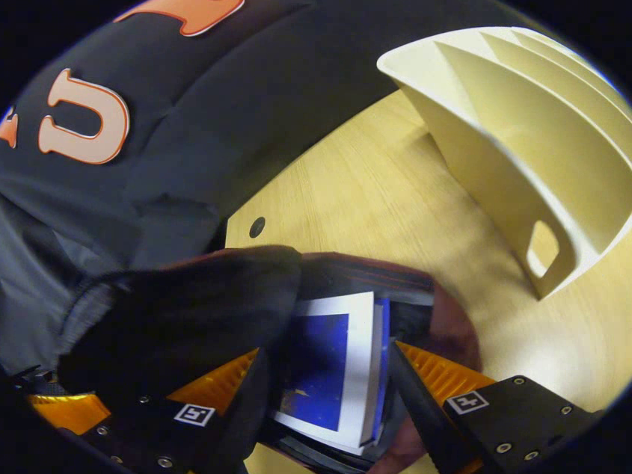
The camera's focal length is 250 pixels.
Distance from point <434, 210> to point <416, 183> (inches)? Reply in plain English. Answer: Measured in 3D, the distance from point <416, 183> to point <434, 210> is 2.3 in.
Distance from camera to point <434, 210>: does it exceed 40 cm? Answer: No
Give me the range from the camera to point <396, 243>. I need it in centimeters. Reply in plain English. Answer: Point <396, 243> sits 30.8 cm from the camera.
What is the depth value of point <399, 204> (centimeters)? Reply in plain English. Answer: From the viewpoint of this photo, point <399, 204> is 33.0 cm away.
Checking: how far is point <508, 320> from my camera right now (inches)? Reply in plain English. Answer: The camera sees point <508, 320> at a depth of 7.2 in.
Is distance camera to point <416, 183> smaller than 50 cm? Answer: Yes
